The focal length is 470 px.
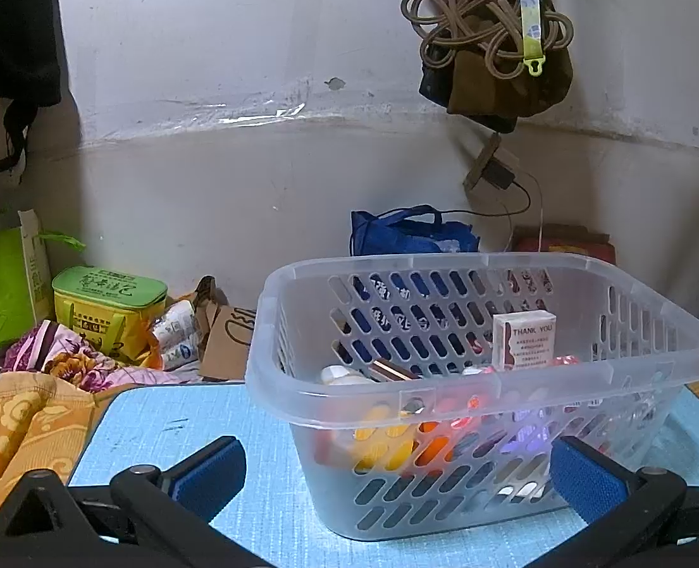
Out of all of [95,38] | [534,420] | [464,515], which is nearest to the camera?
[534,420]

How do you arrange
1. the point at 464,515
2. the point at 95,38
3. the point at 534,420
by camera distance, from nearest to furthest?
the point at 534,420 → the point at 464,515 → the point at 95,38

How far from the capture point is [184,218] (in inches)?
39.67

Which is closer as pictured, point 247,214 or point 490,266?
point 490,266

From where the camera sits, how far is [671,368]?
20.4 cm

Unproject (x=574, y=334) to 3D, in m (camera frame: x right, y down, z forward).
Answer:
(0.194, 0.041, 0.373)

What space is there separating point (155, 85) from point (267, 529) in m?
0.951

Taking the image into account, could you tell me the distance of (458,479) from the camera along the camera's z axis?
0.233m

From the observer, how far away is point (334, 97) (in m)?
0.924

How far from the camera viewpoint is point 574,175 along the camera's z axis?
0.962 m

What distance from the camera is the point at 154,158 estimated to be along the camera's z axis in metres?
0.961

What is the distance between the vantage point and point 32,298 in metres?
0.856

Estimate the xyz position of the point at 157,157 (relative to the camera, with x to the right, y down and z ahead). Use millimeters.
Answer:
(-427, -285, 960)

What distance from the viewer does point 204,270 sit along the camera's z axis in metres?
1.049

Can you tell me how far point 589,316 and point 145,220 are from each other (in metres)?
0.948

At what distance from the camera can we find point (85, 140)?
94.0cm

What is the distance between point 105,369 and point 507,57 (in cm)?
92.4

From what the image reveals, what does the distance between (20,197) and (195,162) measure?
1.663ft

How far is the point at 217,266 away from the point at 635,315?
0.904 metres

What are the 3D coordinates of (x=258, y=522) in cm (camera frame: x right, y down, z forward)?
(-6.1, 14.9, 26.8)

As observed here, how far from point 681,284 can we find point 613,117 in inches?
19.49

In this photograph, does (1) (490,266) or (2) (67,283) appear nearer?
(1) (490,266)
